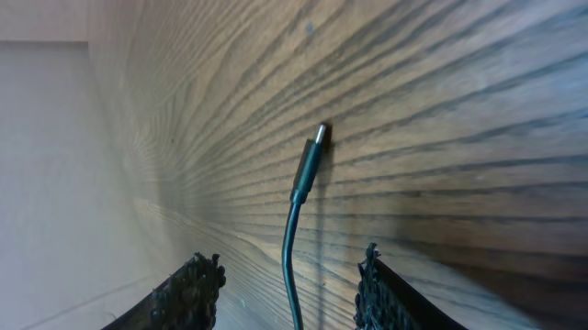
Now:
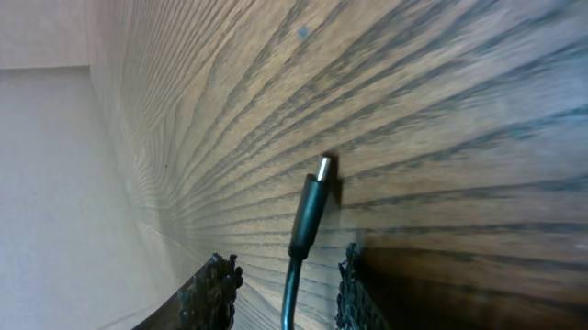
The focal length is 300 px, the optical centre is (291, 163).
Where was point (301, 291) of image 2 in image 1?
[297, 238]
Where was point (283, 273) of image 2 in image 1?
[281, 226]
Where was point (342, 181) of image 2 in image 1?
[333, 144]
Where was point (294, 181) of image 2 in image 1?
[295, 147]
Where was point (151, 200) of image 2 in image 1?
[152, 174]
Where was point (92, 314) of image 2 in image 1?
[87, 285]
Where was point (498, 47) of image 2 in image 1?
[439, 49]
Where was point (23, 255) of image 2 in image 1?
[20, 225]
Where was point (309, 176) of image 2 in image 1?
[308, 140]
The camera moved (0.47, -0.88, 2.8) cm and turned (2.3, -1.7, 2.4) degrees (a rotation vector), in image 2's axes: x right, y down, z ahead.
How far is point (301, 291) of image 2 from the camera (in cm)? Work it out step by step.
Same point in image 1: (297, 238)
Lens distortion: small
With the camera's turn undone = (297, 238) rotated by (-2.3, 1.7, -2.4) degrees = (309, 251)
Disparity in y = 251 - 291 = -40 px
Pixels from centre = 251 - 163 = 88 px
Depth = (focal length * move down - pixels from centre * move ahead) / disparity = (300 * (-0.88) - 88 * 2.8) / (-40) = (-264 - 246.4) / (-40) = -510.4 / (-40) = 12.8 cm
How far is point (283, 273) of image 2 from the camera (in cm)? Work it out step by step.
Same point in image 1: (281, 226)
Lens distortion: small
With the camera's turn undone = (281, 226) rotated by (-2.3, 1.7, -2.4) degrees = (293, 239)
Disparity in y = 239 - 273 = -34 px
Pixels from centre = 239 - 163 = 76 px
Depth = (focal length * move down - pixels from centre * move ahead) / disparity = (300 * (-0.88) - 76 * 2.8) / (-34) = (-264 - 212.8) / (-34) = -476.8 / (-34) = 14.0 cm
